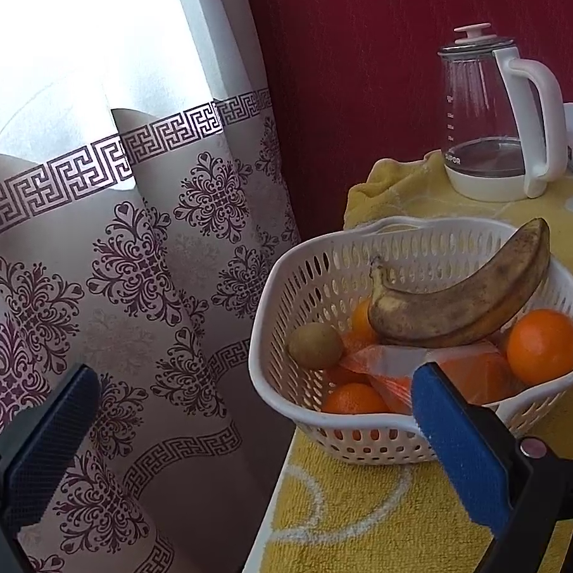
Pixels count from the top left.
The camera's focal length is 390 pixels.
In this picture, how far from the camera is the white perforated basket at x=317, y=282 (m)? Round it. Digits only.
0.26

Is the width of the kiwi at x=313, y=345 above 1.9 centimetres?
Yes

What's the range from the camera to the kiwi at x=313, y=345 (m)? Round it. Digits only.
0.19

